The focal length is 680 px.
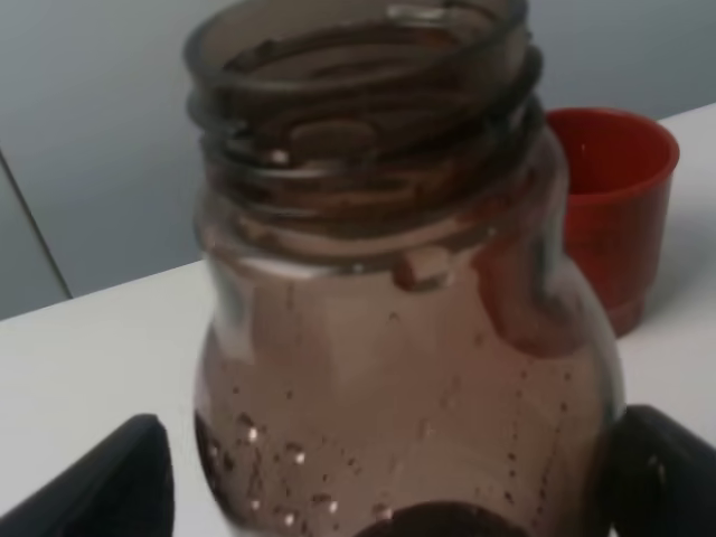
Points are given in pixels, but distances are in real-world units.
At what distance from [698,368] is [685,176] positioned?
164 mm

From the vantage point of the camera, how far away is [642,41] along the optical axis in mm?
573

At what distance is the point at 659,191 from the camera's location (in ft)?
0.877

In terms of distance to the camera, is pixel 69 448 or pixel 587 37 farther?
pixel 587 37

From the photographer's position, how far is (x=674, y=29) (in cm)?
57.5

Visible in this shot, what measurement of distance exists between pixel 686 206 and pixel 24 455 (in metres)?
0.360

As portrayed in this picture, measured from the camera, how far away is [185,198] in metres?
0.531

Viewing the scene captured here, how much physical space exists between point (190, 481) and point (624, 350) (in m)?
0.193

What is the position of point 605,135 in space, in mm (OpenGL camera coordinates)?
(118, 61, -323)

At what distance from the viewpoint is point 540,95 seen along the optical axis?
573mm

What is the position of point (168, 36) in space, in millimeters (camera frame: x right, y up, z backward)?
(-127, 154, -464)

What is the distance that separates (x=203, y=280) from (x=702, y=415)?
25.9 cm

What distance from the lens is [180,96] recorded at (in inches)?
19.23

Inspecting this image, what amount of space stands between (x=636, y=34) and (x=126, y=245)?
17.61 inches

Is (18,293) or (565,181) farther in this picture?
(18,293)

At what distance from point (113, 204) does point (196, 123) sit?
0.092 meters

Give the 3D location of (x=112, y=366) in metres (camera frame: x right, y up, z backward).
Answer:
(-0.122, -0.051, -0.341)

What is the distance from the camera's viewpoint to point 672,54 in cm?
58.8

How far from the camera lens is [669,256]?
35.0cm

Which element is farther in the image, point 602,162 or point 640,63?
point 640,63

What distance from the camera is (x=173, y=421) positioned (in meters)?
0.305
